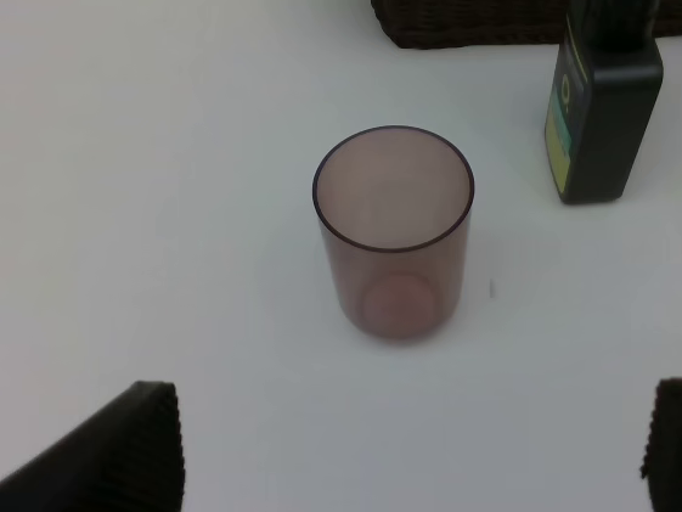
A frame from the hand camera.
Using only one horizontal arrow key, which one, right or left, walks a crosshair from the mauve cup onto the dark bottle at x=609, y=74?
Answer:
right
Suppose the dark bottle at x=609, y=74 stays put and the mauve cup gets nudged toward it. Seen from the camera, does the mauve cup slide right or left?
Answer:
right
